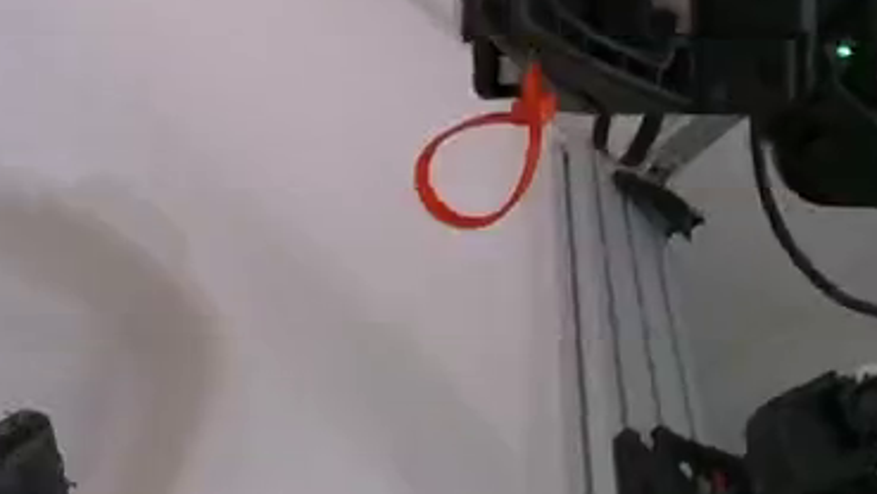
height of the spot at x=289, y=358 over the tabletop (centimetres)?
Its height is 0.0 cm.
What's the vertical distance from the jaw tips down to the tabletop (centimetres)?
The tips are 28.3 cm up.
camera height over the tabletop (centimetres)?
The camera is at 33.9 cm.
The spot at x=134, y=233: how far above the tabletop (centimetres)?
Its height is 4.1 cm.
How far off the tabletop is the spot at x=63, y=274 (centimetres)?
It's 1.5 cm up.
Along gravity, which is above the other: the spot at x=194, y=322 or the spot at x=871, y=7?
The spot at x=871, y=7 is higher.
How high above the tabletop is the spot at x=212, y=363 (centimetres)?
Its height is 3.6 cm.
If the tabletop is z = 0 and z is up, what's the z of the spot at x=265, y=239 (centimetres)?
Its height is 0.0 cm.
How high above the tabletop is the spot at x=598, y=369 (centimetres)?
Its height is 2.7 cm.
